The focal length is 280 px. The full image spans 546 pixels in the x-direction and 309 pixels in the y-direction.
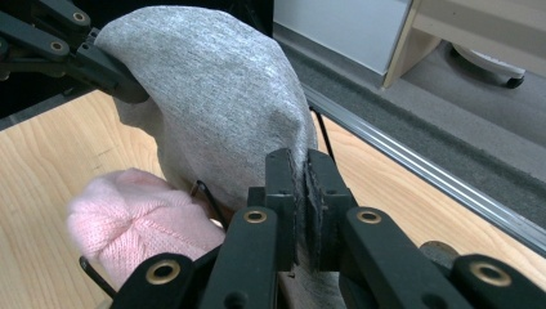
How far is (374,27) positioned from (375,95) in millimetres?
311

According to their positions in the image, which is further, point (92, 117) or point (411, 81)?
point (411, 81)

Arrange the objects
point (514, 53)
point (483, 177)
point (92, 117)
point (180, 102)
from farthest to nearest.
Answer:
point (483, 177)
point (514, 53)
point (92, 117)
point (180, 102)

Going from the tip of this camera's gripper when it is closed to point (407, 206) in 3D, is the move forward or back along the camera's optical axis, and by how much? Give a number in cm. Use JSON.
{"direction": "forward", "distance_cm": 22.7}

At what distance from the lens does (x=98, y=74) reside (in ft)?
0.468

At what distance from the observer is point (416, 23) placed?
1154 mm

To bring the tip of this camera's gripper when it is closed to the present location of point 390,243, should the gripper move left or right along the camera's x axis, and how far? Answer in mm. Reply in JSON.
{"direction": "right", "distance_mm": 16}

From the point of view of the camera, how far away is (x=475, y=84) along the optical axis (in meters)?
1.423

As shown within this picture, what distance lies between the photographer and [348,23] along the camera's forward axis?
1.350m

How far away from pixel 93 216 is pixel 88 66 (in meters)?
0.078

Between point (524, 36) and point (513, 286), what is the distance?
1.262 m

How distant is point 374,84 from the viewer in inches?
55.78

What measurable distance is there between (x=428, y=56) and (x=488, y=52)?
0.600 m

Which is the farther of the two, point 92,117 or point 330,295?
point 92,117

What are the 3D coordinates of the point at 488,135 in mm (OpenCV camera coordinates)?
(933, -79, 1198)

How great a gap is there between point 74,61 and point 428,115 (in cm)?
141.5

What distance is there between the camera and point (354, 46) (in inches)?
55.07

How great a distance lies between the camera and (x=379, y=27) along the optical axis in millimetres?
1246

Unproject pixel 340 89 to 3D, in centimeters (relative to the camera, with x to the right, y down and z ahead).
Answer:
(34.3, -32.6, 140.8)

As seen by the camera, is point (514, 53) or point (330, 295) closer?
point (330, 295)

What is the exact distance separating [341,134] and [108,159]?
0.334 meters

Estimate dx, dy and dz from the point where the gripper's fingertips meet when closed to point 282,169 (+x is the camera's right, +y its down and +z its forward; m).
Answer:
(-0.006, -0.002, -0.024)

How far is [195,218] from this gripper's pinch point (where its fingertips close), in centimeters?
5.4

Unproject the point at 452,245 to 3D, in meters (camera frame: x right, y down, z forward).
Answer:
(0.201, 0.101, 0.309)

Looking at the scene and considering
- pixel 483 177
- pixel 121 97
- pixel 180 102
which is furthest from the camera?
pixel 483 177

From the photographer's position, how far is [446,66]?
1.522 meters

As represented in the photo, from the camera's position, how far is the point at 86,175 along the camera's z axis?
1.213ft
